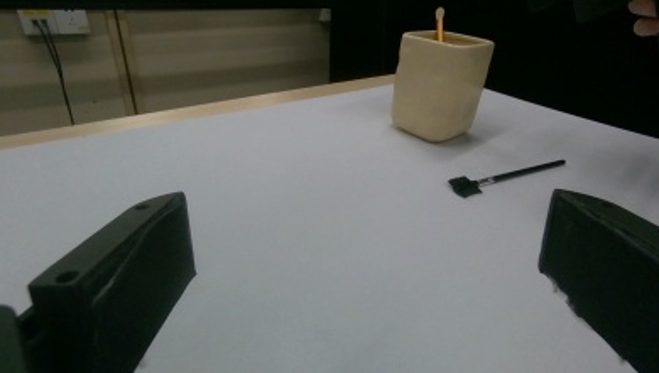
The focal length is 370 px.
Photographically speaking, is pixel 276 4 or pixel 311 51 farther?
pixel 311 51

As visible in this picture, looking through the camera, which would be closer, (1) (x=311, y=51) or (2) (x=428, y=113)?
(2) (x=428, y=113)

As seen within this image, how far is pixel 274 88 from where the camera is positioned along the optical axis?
1798mm

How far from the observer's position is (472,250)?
0.27 metres

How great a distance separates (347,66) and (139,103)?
32.77 inches

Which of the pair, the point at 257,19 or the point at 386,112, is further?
the point at 257,19

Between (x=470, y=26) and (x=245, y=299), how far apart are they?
113.1 cm

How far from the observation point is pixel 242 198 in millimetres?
302

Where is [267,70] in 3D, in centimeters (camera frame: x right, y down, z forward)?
(-29.2, -55.3, 172.9)

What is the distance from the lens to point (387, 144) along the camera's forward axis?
41.4 centimetres

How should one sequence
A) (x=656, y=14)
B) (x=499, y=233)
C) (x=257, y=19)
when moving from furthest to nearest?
(x=257, y=19), (x=656, y=14), (x=499, y=233)

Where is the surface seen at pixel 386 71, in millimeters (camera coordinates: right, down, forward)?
(234, -476, 1509)

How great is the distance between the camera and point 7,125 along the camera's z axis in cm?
118.5

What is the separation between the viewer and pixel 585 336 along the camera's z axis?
0.21 meters

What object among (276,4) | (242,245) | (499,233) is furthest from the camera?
(276,4)

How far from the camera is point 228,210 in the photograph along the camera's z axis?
28.8cm

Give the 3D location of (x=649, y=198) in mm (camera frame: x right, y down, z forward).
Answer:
(309, 11, 351)

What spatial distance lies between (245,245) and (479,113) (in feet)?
1.36

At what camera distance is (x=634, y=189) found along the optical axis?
364 millimetres

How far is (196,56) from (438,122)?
1.35 metres

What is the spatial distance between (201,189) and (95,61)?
1.27 metres

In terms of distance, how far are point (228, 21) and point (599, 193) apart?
1.51 metres

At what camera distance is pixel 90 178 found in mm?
312
